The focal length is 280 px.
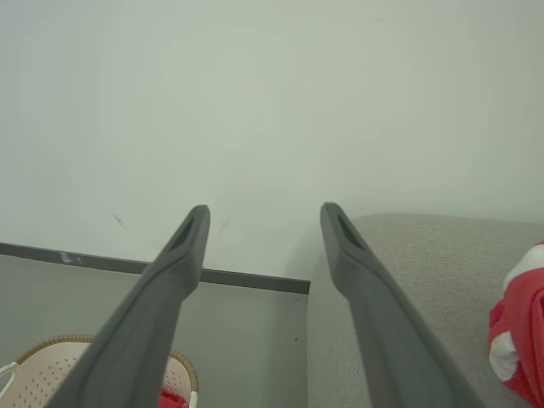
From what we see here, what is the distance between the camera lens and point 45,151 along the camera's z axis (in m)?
0.554

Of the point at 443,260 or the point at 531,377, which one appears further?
the point at 443,260

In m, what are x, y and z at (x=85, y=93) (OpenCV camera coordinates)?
(-0.334, -0.199, 0.478)

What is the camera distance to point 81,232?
0.675 metres

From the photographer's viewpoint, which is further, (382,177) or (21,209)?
(21,209)

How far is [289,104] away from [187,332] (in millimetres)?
508

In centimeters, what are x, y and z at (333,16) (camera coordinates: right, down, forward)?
(8.4, -25.4, 38.4)

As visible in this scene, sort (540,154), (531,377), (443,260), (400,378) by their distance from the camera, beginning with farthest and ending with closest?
1. (540,154)
2. (443,260)
3. (531,377)
4. (400,378)

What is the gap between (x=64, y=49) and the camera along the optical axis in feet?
1.440

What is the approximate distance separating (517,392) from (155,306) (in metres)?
0.264

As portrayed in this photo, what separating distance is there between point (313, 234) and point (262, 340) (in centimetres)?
25.1

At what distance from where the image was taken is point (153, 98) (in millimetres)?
473

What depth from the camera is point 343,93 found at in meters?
0.438

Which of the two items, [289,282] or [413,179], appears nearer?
[413,179]

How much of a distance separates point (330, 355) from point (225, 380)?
1.015ft

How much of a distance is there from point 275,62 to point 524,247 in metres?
0.397

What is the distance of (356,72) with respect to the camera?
16.53 inches

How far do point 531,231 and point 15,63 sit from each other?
0.851 meters

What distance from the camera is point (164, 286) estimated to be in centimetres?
7.4

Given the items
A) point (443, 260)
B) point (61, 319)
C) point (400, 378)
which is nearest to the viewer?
point (400, 378)

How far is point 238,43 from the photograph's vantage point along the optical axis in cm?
41.3

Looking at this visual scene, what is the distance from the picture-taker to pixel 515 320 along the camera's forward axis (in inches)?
7.02

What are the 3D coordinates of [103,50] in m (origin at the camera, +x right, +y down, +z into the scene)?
(-0.273, -0.252, 0.435)
